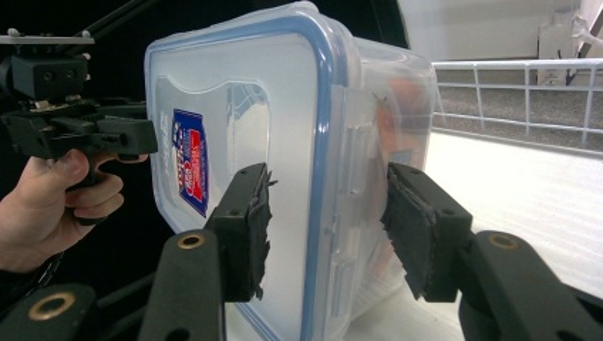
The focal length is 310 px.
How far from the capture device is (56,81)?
0.777 ft

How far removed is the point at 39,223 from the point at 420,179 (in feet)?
0.933

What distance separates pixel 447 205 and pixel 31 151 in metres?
0.266

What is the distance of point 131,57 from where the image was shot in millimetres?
1029

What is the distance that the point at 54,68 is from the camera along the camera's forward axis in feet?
0.763

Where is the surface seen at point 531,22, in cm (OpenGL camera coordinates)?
(95.1, 61.5, -126.0)

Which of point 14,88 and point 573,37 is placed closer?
point 14,88

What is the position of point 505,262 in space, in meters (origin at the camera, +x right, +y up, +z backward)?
(0.041, -0.018, -0.062)

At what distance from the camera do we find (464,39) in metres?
1.483

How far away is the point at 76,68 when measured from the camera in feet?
0.811

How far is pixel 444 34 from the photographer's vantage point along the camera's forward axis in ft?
5.016

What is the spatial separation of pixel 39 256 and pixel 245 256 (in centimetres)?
28.8

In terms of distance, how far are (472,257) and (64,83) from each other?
0.299 m

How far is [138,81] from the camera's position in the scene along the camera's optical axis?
1.065 meters

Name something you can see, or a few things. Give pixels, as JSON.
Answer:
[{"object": "container", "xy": [235, 107]}]

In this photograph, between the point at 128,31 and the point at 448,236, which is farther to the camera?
the point at 128,31

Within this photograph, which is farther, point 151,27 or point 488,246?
point 151,27

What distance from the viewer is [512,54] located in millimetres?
1397
